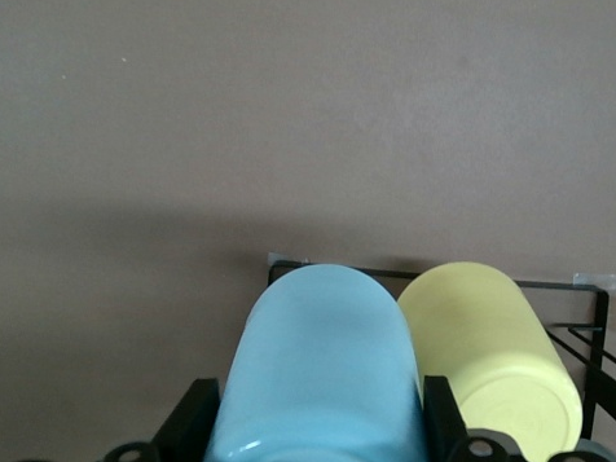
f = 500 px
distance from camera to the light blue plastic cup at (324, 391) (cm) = 12.2
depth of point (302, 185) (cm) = 33.4
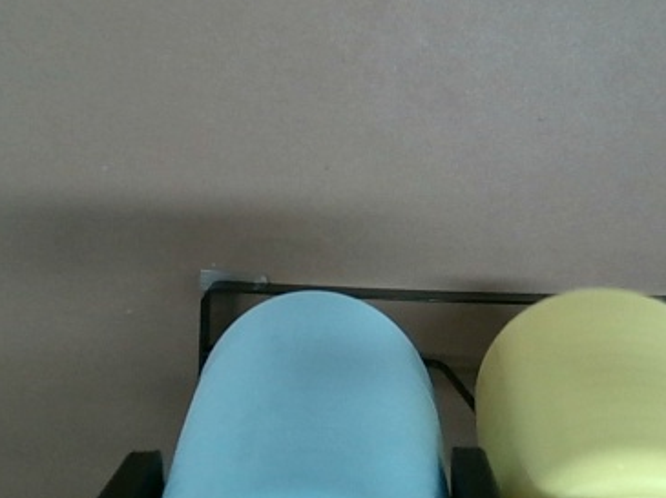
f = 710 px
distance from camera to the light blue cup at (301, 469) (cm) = 12.3
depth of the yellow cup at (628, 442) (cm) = 15.9
